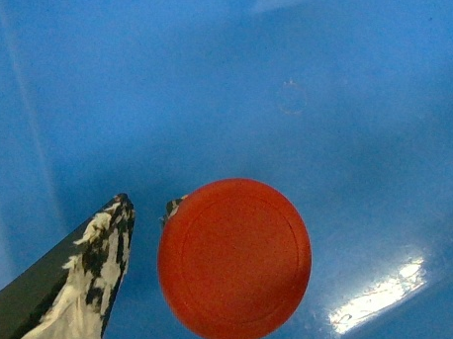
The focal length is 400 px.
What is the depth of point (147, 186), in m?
0.17
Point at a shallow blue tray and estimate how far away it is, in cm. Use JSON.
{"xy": [407, 68], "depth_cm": 22.0}
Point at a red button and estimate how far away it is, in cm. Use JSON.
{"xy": [235, 258], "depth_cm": 9.5}
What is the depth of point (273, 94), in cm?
19.5
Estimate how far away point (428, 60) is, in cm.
22.7
